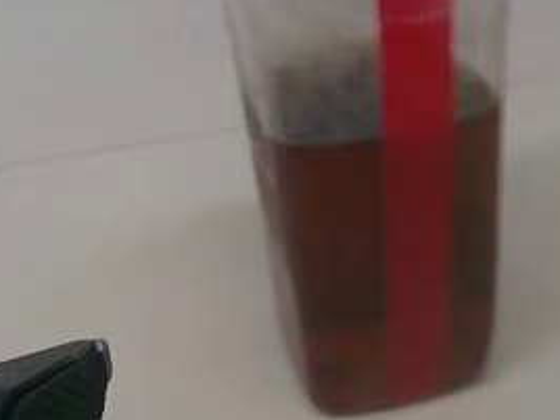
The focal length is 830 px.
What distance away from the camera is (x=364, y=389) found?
17.6cm

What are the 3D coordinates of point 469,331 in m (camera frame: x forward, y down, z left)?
(0.173, 0.026, -0.041)

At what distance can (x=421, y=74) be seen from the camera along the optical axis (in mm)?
148

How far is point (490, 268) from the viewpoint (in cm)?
17.3

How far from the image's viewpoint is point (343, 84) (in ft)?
0.486

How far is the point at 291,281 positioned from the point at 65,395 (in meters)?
0.087

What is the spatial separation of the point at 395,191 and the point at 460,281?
0.027 metres

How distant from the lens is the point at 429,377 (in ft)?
0.578

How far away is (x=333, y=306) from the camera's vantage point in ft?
0.546

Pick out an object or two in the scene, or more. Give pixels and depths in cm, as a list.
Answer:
- bottle (370, 105): 15.0 cm

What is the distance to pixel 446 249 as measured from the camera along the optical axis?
0.163 meters

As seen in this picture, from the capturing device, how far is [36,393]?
78 millimetres

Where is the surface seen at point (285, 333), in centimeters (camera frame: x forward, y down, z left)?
(19.1, 2.9, -0.1)
